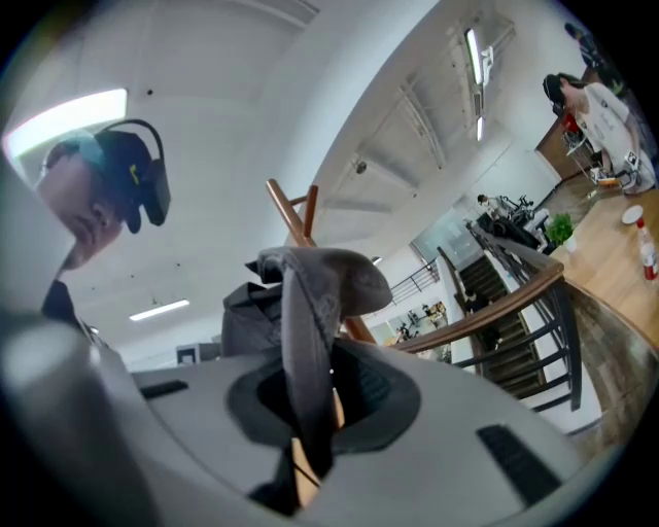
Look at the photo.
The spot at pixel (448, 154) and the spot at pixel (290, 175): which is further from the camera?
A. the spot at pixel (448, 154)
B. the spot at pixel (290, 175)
A.
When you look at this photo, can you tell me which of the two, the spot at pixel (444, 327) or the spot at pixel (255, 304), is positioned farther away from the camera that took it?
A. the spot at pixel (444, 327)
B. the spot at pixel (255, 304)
A.
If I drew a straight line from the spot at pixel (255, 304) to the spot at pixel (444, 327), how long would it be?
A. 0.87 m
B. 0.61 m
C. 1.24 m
A.
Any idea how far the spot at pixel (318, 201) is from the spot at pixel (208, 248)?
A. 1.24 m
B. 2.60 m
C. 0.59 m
B.
